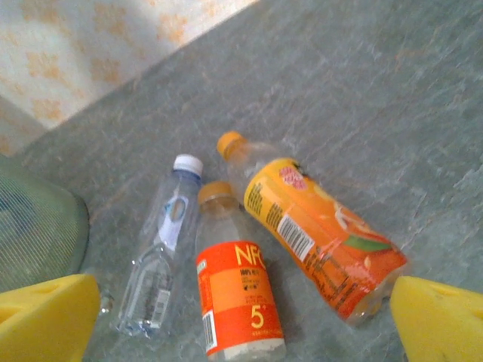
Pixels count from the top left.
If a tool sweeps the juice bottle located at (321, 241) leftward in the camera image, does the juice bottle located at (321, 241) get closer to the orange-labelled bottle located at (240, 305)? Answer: Yes.
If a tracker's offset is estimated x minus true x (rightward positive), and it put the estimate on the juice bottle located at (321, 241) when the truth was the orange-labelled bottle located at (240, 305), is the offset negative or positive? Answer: Positive.
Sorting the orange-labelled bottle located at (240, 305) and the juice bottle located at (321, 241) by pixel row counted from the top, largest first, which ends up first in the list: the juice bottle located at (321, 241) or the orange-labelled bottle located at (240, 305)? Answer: The orange-labelled bottle.
